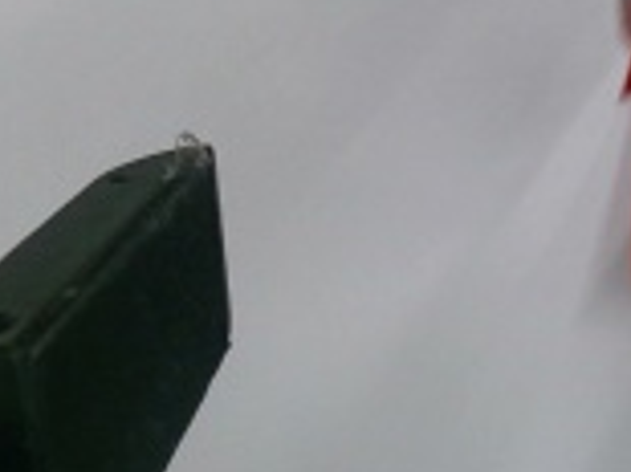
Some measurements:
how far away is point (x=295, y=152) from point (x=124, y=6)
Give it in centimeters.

Estimated: 10.5 centimeters.

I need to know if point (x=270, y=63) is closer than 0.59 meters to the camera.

Yep

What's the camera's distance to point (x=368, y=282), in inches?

It's 10.2 inches away.

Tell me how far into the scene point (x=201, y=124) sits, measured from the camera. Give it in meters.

I'd estimate 0.306 meters.

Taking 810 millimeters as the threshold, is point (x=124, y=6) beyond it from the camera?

Nope

